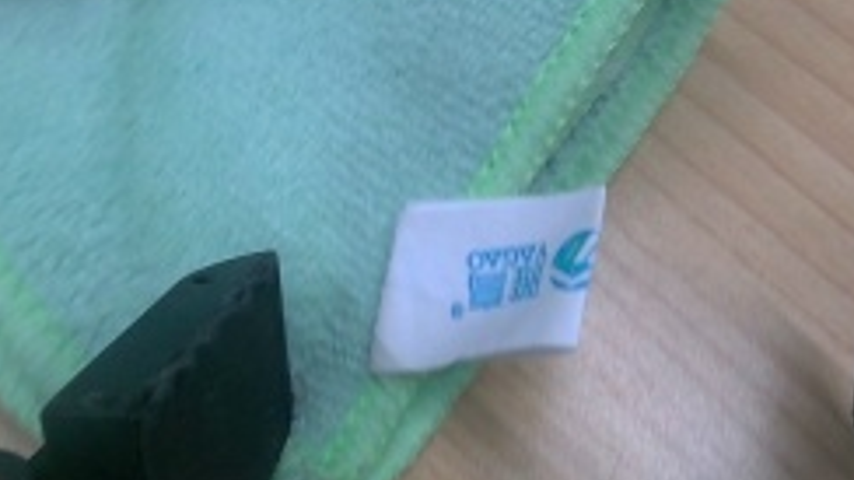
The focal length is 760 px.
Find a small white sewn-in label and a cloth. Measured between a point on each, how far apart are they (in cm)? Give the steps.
Small white sewn-in label: at (495, 257), depth: about 9.2 cm
Cloth: at (407, 33), depth: about 9.9 cm
Offset across the image: about 3.1 cm
Depth offset = 9.9 - 9.2 = 0.7 cm
Straight-line distance = sqrt(offset across the image^2 + depth offset^2) = sqrt(3.1^2 + 0.7^2) = 3.2 cm
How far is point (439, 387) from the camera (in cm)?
9.4
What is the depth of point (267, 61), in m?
0.103
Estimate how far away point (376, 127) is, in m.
0.097
